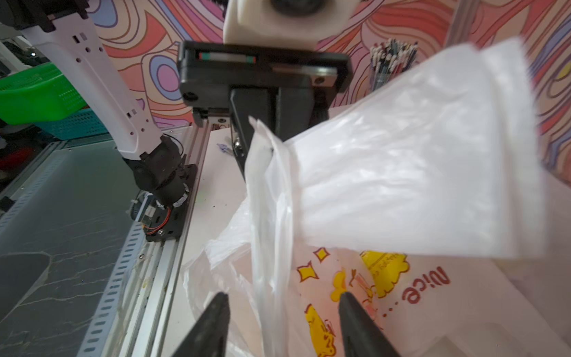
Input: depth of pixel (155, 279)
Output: 404 mm
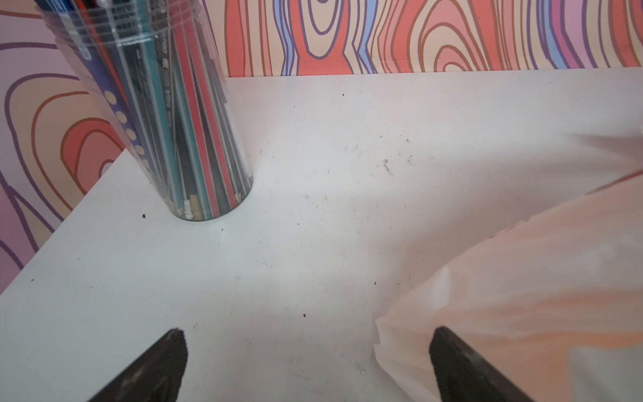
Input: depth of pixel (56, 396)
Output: 140 mm
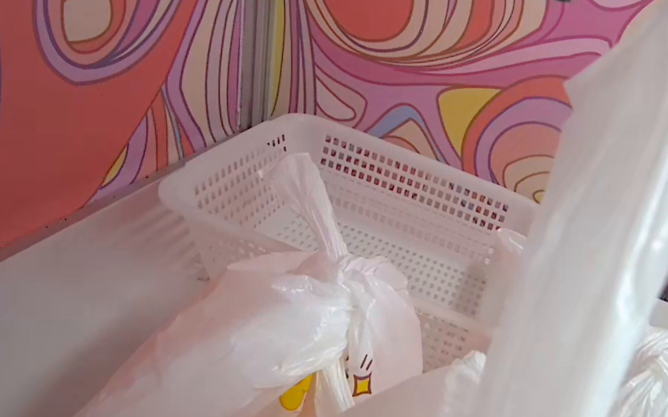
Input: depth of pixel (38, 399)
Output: 432 mm
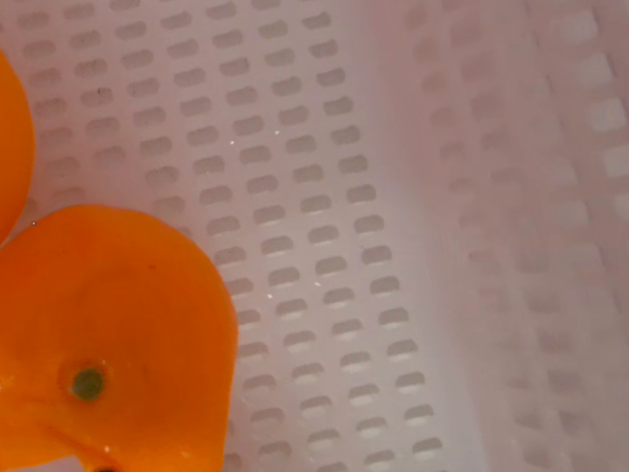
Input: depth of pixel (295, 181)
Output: 208 mm
